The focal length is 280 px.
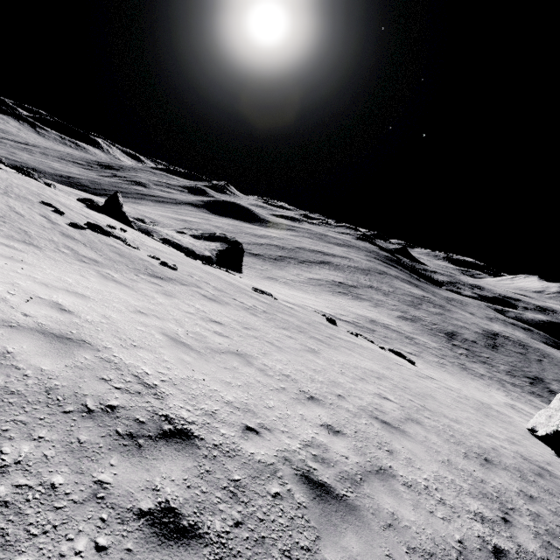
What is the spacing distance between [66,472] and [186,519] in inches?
48.6

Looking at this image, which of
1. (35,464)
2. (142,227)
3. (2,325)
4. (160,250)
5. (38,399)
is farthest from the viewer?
(142,227)

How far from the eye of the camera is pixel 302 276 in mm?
61094

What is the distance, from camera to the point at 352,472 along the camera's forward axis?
513 cm

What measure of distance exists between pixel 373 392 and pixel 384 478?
4.49 m

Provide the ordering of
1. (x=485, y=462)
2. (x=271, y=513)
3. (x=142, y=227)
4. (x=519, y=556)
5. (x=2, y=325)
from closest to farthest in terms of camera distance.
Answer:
(x=271, y=513)
(x=2, y=325)
(x=519, y=556)
(x=485, y=462)
(x=142, y=227)

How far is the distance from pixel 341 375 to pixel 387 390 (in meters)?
2.02

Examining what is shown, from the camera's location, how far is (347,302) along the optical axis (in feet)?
153

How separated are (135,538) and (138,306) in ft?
19.0

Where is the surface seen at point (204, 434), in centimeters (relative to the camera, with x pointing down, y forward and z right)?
(216, 392, -106)

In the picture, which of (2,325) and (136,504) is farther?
(2,325)

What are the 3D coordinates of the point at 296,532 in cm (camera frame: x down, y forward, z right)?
(306, 340, 20)

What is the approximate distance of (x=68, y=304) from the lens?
17.2 feet

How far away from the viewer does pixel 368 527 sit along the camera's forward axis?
4.12 m

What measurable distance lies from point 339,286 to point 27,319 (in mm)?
58088

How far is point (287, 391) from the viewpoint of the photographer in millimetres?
6926

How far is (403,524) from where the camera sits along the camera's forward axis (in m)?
4.50

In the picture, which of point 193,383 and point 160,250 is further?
point 160,250

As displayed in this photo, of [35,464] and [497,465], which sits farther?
[497,465]

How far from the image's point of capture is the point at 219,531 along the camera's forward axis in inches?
114

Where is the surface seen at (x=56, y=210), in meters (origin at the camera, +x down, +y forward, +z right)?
(-3.43, 13.82, -11.03)

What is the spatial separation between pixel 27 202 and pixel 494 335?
70.1 meters

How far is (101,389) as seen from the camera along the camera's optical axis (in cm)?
360
